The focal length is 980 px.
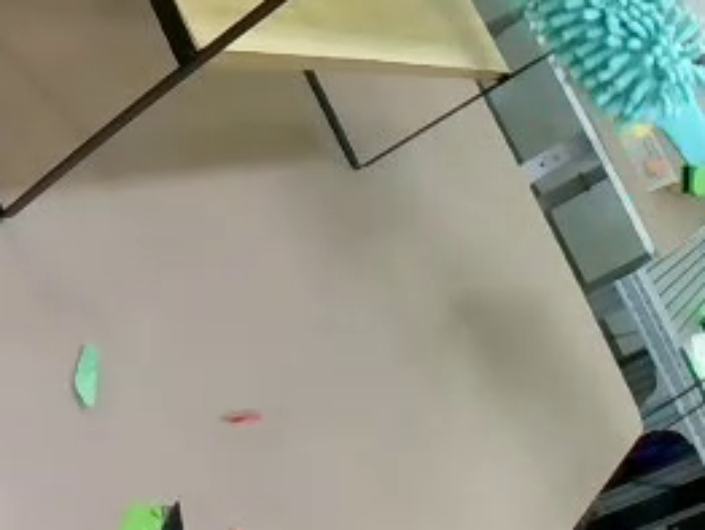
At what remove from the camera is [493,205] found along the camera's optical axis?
3.538 feet

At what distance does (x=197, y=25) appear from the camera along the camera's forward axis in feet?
1.36

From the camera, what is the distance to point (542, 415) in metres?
0.93

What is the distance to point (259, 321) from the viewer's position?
2.118ft

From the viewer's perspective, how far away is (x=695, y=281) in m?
2.38

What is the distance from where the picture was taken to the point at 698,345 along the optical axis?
1976 mm

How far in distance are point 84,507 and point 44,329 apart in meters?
0.10

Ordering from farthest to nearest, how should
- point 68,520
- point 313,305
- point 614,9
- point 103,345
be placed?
point 313,305
point 614,9
point 103,345
point 68,520

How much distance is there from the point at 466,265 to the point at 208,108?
0.34m

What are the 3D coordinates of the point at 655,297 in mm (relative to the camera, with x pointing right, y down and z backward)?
(630, 68, -1962)

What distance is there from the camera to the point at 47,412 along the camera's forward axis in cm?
46.8

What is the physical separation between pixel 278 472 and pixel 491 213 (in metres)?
0.54

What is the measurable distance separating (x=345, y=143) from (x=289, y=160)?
100mm

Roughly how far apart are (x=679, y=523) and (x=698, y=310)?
55.9 cm

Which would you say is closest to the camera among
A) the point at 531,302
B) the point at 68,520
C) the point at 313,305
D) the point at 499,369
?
the point at 68,520

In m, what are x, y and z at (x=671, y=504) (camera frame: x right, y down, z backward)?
(0.707, 0.531, -2.040)

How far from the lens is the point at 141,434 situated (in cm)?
51.3

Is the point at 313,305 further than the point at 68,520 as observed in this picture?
Yes

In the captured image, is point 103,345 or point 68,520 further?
point 103,345

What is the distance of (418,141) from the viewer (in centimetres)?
98.6

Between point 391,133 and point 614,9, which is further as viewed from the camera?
point 391,133

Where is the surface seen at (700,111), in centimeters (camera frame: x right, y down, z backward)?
(25.4, -11.1, -67.4)

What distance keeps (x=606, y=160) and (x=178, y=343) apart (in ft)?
5.33
